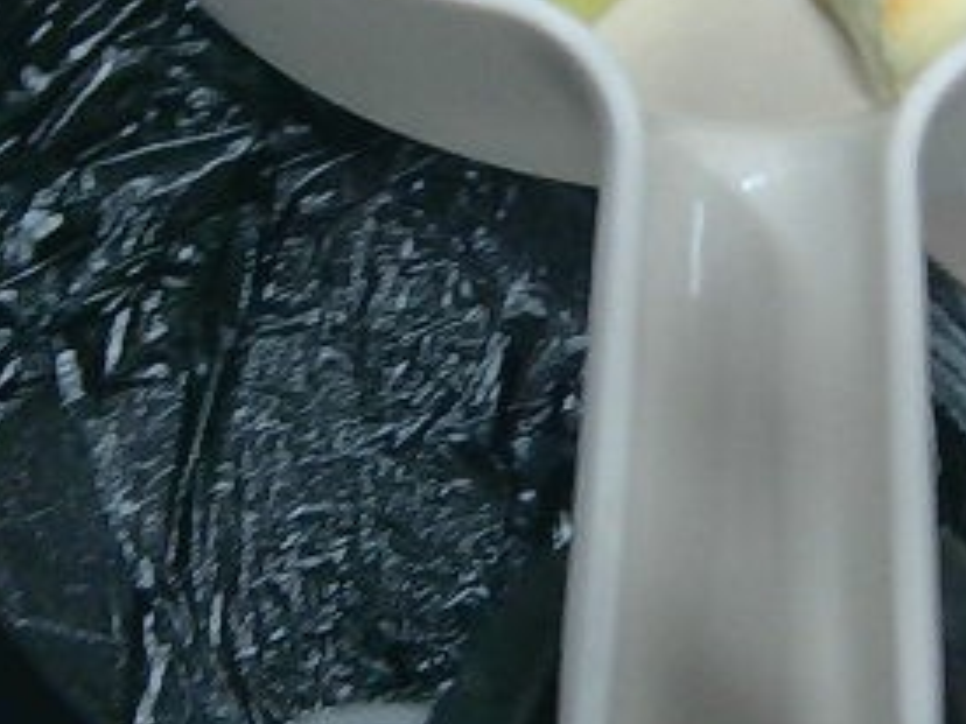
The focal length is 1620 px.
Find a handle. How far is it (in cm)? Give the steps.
Pixel: (750, 659)
Opposite edges: (568, 626), (936, 626)
Apparent size = 936 − 568 = 368 px
Actual size ≈ 3.0 cm
Distance = focal length × actual size / apparent size = 1620 × 3.0 / 368 = 13.2 cm
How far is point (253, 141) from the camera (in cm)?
39.6
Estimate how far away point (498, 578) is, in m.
0.361
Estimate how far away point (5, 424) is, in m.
0.372
